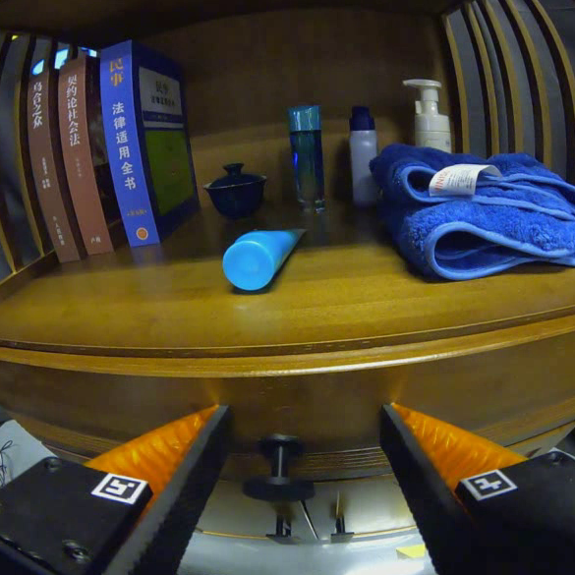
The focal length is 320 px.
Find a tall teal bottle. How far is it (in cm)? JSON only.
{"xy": [306, 156], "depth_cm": 34.5}
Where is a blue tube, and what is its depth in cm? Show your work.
Position in the image: (260, 256)
Opposite edges: (236, 239), (281, 268)
Span in pixels = √((281 − 236)² + (268 − 239)²) = 54 px
Actual span ≈ 3.1 cm
Depth = focal length × actual span / span in pixels = 320 × 3.1 / 54 = 18.4 cm
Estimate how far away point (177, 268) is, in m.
0.229
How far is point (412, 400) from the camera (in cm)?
12.8
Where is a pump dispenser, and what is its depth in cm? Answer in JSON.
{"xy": [430, 117], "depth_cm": 32.3}
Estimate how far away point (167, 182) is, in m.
0.324
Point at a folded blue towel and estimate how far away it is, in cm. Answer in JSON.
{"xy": [489, 212], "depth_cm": 16.6}
